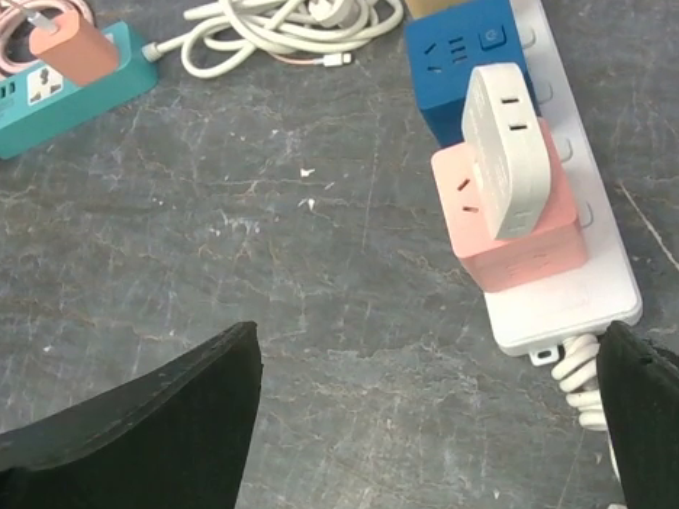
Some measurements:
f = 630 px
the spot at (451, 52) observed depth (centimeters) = 32
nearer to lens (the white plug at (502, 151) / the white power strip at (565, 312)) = white plug
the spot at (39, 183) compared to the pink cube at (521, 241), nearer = pink cube at (521, 241)
